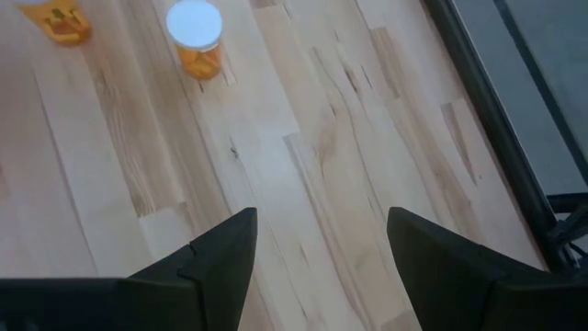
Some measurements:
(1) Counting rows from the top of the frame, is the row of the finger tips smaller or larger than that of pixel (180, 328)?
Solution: Smaller.
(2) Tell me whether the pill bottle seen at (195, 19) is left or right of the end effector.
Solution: left
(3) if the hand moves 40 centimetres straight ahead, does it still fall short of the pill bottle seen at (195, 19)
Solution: No.
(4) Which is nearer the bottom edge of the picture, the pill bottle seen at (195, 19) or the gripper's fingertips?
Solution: The gripper's fingertips.
